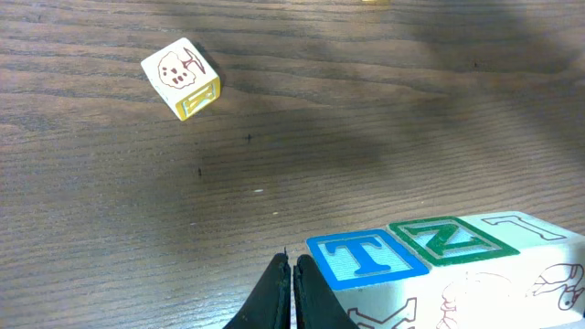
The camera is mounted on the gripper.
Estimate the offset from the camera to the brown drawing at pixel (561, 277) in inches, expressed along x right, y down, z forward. [3.3, 1.4, 3.7]
